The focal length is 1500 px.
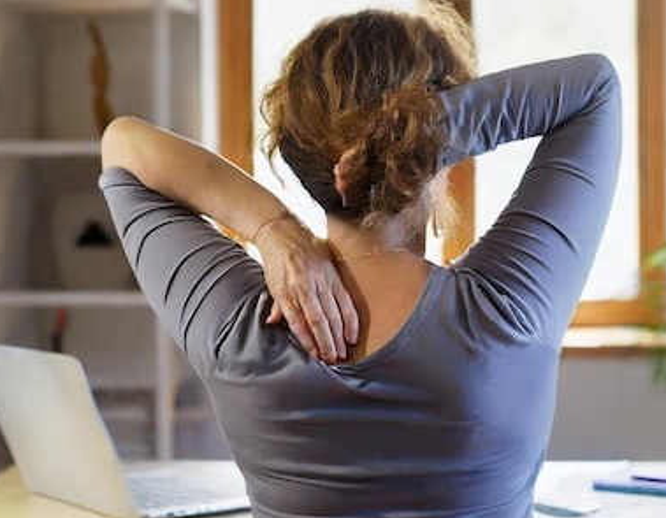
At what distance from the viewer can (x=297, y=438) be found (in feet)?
5.12

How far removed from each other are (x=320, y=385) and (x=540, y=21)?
9.26 ft

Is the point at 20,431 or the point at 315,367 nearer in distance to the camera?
the point at 315,367

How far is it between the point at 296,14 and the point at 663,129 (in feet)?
3.55

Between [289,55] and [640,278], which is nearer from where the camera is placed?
[289,55]

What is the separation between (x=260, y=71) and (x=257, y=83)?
0.04 meters

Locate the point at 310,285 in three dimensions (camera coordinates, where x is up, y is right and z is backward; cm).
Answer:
(-3, -2, -152)

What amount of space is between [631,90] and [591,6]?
26 cm

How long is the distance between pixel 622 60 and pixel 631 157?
273mm

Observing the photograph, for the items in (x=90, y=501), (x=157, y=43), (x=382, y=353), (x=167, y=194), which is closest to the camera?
(x=382, y=353)

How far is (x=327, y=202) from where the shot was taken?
1.62 m

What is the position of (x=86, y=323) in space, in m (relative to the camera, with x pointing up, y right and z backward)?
(-0.18, -0.67, -4.13)

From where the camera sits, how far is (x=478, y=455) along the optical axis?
1.56 metres

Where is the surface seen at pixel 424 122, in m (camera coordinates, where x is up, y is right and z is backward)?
(0.14, 0.10, -1.56)

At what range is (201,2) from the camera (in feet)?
13.1

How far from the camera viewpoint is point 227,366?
1577 millimetres

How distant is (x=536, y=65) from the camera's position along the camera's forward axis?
1.72 m

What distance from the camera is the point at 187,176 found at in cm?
180

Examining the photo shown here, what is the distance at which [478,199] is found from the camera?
4217mm

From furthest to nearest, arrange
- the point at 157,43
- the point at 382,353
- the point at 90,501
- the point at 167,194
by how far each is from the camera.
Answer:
the point at 157,43 > the point at 90,501 > the point at 167,194 > the point at 382,353

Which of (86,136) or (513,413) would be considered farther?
(86,136)

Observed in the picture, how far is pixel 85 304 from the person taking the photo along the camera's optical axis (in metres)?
3.77

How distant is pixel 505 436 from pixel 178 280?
1.28 ft
